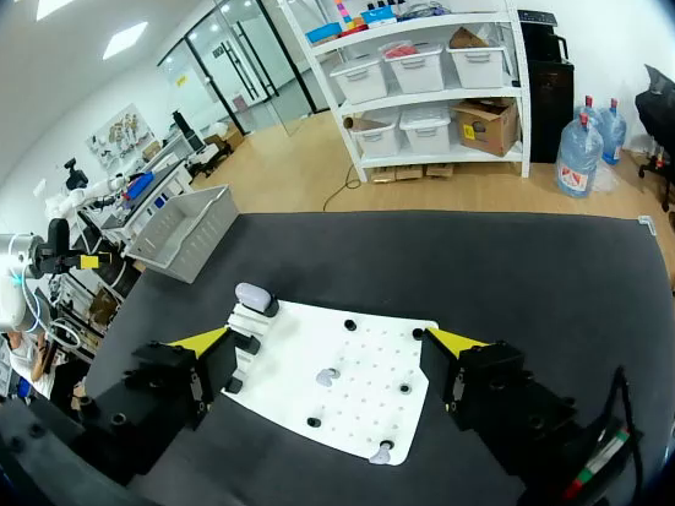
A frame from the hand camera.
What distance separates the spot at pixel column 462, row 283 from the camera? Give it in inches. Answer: Close to 11.1 inches.
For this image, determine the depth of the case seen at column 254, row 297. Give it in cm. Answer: Roughly 31.8 centimetres from the viewpoint.
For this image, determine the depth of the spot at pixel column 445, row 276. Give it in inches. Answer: 11.7 inches.
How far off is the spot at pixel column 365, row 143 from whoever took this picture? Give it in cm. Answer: It's roughly 160.5 centimetres from the lens.
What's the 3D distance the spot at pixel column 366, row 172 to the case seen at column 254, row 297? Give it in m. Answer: The distance is about 1.676 metres.
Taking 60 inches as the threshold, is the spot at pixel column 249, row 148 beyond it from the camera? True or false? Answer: true
